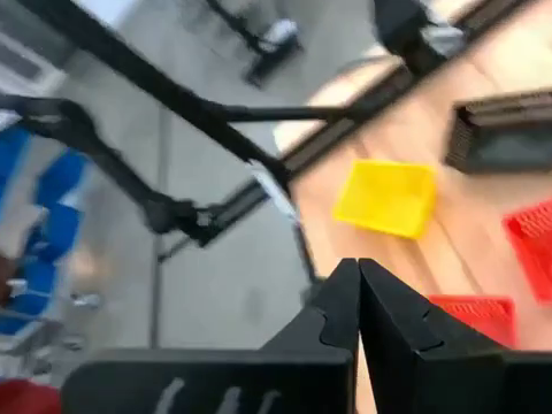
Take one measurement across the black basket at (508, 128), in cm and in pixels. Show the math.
Actual span ≈ 11.1 cm
Edge pixels: (506, 95), (508, 171)
Apparent span = sqrt((508 - 506)^2 + (171 - 95)^2) = 76 px
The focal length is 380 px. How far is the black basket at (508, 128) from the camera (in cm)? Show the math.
Depth = focal length * actual span / apparent span = 380 * 11.1 / 76 = 55.5 cm
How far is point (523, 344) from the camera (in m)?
0.440
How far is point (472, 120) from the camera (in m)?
0.585
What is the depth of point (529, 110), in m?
0.530
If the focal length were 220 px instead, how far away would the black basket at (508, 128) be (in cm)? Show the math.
Depth = focal length * actual span / apparent span = 220 * 11.1 / 76 = 32.1 cm
